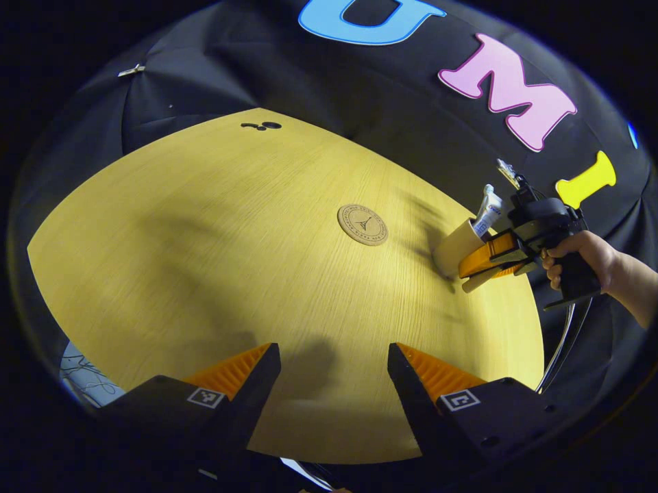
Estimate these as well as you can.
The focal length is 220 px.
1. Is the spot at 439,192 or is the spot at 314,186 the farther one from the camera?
The spot at 439,192.
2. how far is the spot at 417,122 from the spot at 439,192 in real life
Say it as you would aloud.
Ten inches.
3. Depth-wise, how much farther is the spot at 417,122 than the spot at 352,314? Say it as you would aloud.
Eight inches.
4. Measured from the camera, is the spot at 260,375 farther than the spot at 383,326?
No.
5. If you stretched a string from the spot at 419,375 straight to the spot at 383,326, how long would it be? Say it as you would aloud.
Five inches.
